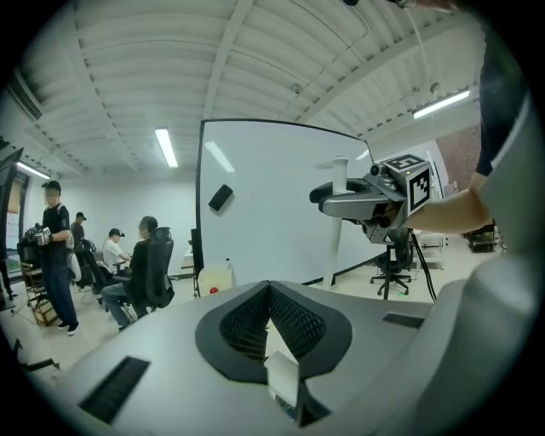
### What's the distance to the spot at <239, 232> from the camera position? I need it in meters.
0.537 m

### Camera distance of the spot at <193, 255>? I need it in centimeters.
47.6 cm

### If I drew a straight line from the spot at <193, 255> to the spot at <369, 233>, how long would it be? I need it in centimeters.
57.9 cm

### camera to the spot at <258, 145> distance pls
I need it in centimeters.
60.8 cm

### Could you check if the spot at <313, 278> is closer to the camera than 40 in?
yes

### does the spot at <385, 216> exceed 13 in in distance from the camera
no

